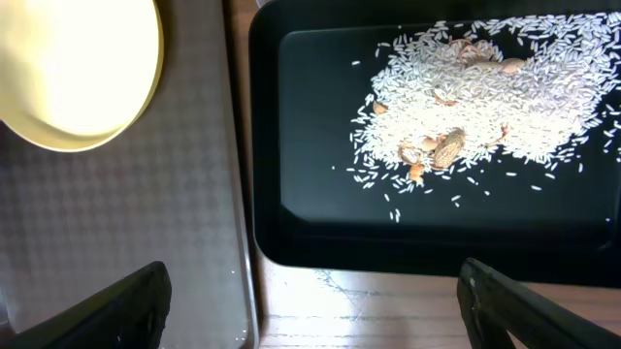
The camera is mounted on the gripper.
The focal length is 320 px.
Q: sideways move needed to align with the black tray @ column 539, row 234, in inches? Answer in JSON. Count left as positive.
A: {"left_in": -6.8}
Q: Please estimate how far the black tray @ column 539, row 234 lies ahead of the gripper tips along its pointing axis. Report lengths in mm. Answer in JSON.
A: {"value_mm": 123}
